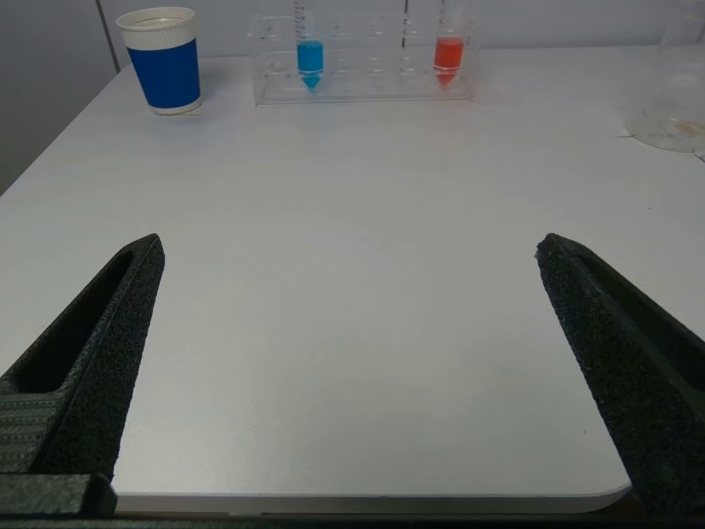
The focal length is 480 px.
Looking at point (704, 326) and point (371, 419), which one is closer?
point (371, 419)

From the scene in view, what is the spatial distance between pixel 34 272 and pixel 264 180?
0.620 feet

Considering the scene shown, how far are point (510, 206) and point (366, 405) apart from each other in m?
0.209

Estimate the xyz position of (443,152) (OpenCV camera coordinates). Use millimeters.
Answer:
(82, -102, 439)

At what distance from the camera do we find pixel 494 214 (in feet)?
1.201

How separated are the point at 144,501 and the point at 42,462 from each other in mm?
173

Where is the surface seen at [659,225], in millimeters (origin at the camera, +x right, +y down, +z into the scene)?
(220, -28, 358)

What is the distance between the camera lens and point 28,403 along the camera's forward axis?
67 mm

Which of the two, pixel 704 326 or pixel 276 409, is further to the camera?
pixel 704 326

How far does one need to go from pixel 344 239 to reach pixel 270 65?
303mm

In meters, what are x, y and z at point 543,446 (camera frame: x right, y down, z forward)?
(0.088, 0.084, 0.226)

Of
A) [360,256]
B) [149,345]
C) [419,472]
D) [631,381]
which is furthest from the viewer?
[360,256]

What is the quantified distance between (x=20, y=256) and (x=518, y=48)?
65.3cm

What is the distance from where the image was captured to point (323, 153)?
1.443 ft

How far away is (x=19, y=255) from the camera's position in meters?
0.323

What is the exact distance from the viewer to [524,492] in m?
0.210

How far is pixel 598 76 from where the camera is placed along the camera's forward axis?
0.586 m

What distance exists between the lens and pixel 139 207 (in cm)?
37.0

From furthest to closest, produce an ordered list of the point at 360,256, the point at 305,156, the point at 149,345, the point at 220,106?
1. the point at 220,106
2. the point at 305,156
3. the point at 360,256
4. the point at 149,345

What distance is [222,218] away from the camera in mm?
358

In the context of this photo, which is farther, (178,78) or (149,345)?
(178,78)

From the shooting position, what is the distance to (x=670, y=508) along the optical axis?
7.7 centimetres

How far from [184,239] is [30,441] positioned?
29.1cm
